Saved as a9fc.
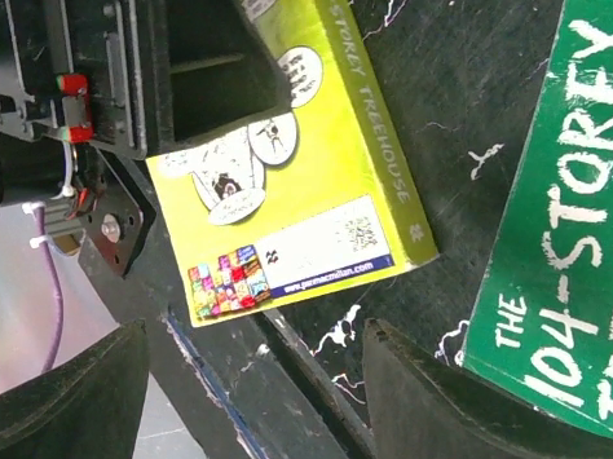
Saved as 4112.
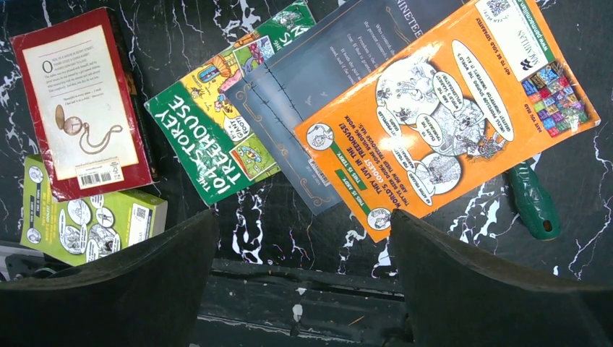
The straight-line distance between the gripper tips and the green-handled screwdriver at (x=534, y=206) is 24.6 cm.
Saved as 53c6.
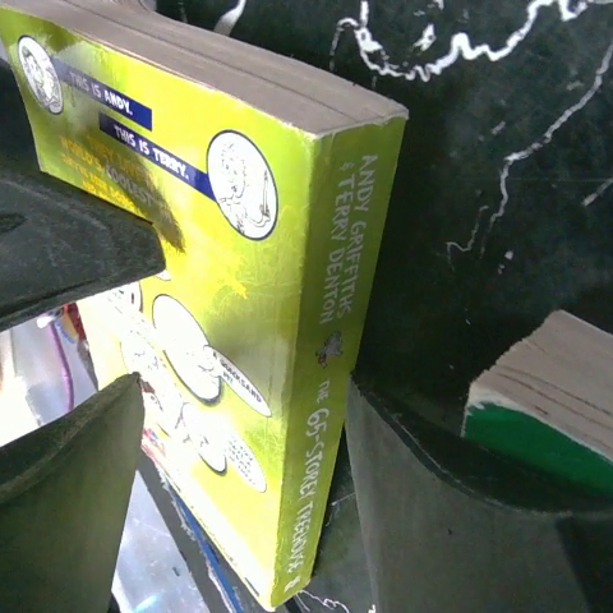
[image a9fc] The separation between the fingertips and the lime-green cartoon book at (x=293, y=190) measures 9.6 cm.
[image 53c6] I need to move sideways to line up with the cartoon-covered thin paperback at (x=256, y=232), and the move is 1.0 cm to the right.
